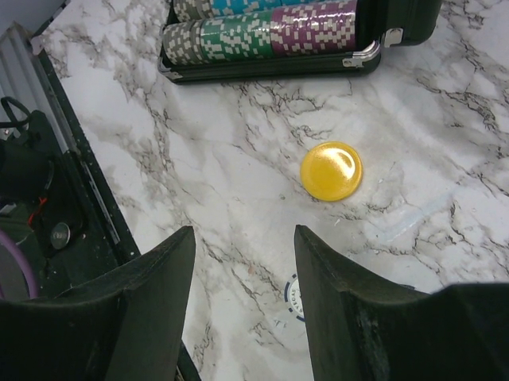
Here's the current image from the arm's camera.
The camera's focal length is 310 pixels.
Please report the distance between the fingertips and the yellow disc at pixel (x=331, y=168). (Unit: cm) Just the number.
12.9
